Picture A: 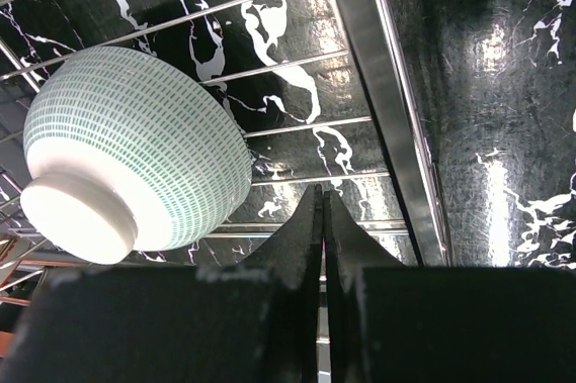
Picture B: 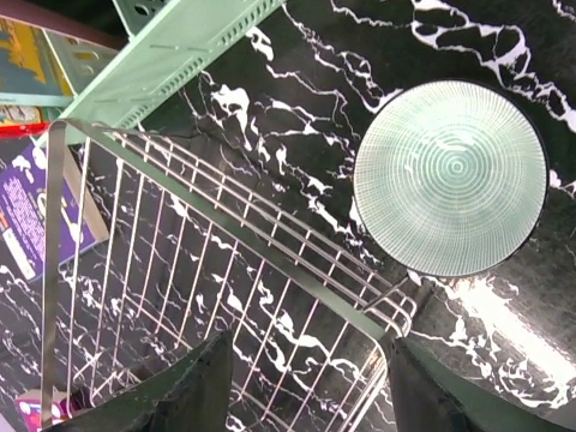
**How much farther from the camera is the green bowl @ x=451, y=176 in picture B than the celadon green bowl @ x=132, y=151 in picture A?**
113 millimeters.

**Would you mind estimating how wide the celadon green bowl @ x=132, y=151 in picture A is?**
97 millimeters.

